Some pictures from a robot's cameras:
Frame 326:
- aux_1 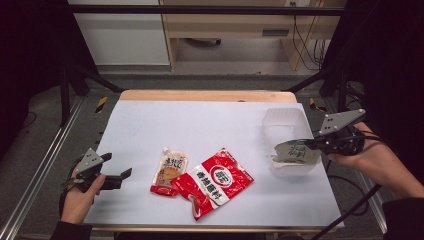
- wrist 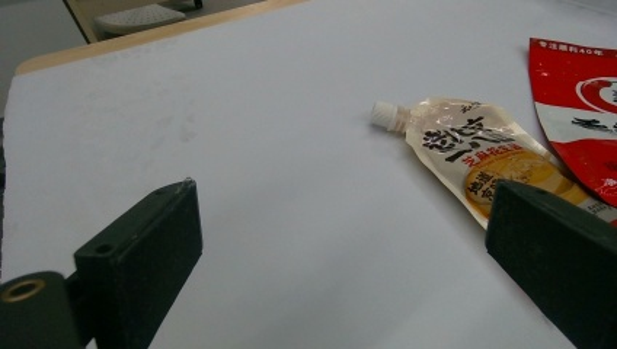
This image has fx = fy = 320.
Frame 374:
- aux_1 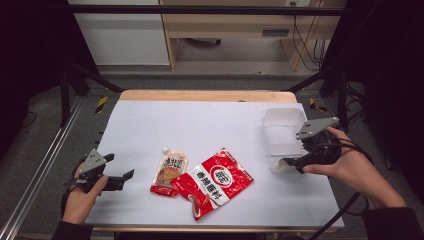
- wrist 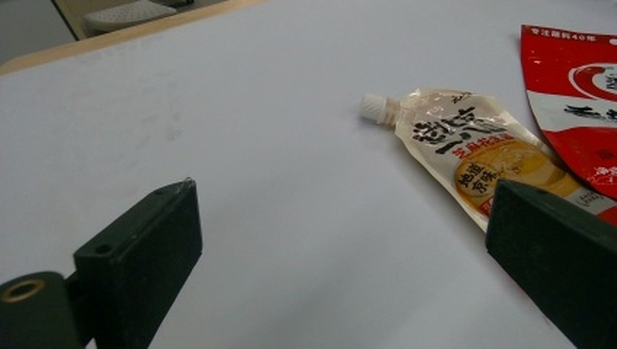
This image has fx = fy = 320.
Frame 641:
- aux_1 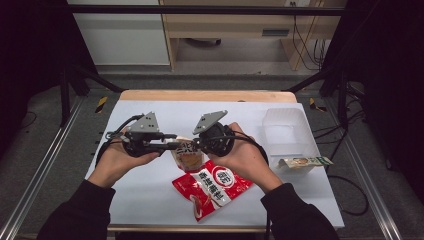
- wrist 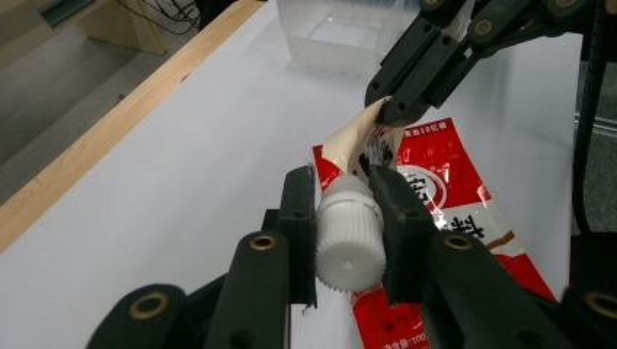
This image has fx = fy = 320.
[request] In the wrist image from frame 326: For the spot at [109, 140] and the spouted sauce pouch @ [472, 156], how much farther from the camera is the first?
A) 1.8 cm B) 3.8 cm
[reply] B)
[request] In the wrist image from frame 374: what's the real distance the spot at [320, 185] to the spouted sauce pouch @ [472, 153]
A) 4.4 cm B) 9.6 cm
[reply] B)
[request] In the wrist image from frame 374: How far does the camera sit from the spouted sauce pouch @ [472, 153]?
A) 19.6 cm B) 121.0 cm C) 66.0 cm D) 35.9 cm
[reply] A)
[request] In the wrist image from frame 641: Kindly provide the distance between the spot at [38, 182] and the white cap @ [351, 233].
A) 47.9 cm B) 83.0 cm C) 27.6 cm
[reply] A)
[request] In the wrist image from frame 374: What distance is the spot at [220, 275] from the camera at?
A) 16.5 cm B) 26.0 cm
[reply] A)
